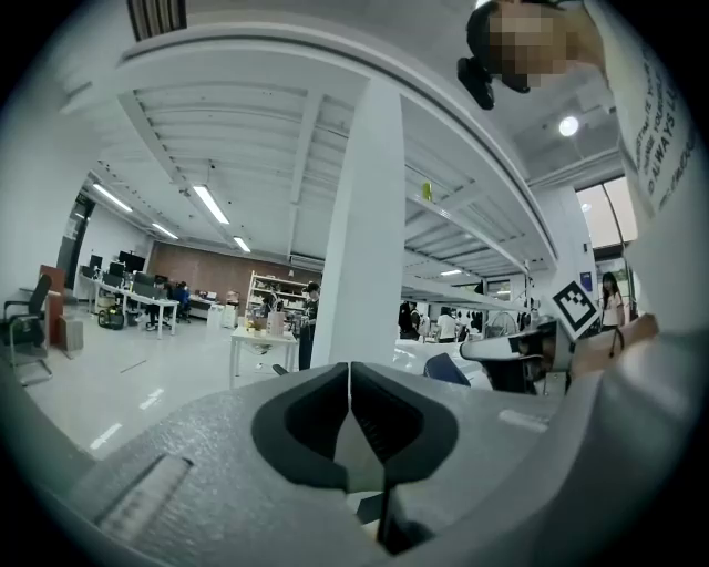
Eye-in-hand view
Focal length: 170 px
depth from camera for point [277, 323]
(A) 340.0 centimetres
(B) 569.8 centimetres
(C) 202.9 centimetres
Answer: C
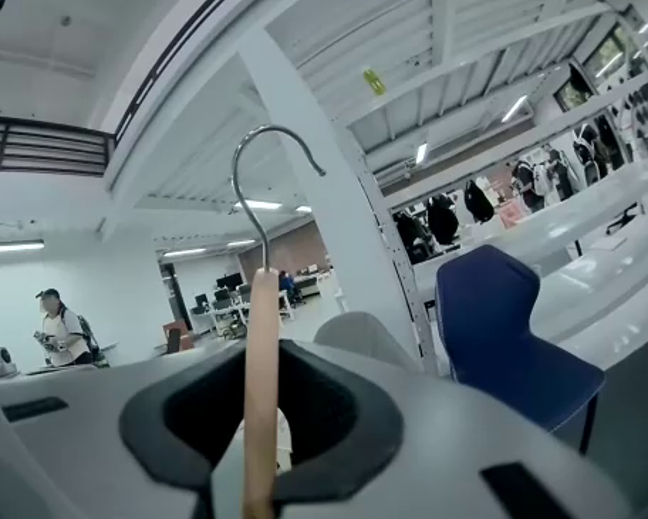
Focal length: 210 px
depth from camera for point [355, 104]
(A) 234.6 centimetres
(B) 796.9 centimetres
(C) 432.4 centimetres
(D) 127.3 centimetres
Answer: A
